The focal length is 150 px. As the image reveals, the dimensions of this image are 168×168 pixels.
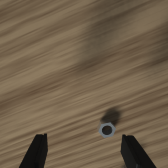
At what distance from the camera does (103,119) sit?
16.5 centimetres

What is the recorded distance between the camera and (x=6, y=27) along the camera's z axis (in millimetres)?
138

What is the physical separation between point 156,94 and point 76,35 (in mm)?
101

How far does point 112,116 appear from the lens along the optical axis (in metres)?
0.165

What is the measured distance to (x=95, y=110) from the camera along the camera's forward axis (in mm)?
162

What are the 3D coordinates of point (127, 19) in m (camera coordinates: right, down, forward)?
(0.040, -0.060, 0.143)

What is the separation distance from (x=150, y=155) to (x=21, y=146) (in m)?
0.146

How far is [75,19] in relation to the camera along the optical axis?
0.140 m

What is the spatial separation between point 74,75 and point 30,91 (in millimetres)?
49

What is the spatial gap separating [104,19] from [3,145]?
0.170 m

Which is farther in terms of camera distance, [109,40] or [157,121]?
[157,121]

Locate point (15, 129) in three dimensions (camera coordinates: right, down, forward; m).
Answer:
(-0.075, 0.049, 0.161)

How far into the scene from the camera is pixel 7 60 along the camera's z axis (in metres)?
0.144

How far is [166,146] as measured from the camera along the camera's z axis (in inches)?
6.95

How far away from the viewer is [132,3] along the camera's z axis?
141 mm
